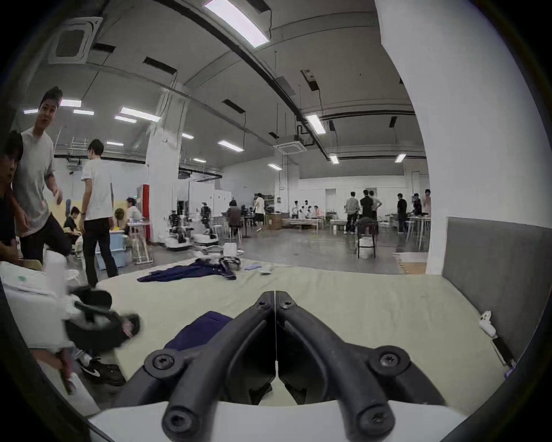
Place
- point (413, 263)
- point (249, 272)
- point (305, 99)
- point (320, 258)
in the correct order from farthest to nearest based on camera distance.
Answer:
1. point (305, 99)
2. point (320, 258)
3. point (413, 263)
4. point (249, 272)

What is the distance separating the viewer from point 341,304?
24.32 inches

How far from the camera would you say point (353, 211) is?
18.729 feet

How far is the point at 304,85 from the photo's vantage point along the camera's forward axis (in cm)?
438.8

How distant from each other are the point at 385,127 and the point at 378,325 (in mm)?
8614

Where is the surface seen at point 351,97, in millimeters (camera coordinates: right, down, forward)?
(2734, -4492, 4361)

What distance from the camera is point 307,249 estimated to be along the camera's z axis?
393.3 cm

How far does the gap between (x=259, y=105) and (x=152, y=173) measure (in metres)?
4.751

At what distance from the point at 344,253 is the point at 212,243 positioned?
3156mm

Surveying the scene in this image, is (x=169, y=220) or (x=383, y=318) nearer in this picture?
(x=383, y=318)

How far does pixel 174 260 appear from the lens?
2.677 metres

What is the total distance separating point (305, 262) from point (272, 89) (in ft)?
18.880

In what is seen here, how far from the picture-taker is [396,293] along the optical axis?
623mm

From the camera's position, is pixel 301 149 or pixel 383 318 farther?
pixel 301 149

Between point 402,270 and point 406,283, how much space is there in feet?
5.896

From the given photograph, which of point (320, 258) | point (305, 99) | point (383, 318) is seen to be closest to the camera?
point (383, 318)

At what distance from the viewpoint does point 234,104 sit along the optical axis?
17.666 ft

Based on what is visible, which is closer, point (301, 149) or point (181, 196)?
point (181, 196)

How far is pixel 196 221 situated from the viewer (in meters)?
4.187

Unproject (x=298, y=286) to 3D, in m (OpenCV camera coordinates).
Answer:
(0.120, 0.346, 0.829)

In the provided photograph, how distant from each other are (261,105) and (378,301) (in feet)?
23.431

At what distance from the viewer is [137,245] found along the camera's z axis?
8.285 feet

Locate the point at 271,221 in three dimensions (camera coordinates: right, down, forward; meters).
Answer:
(-0.198, 0.003, 7.753)
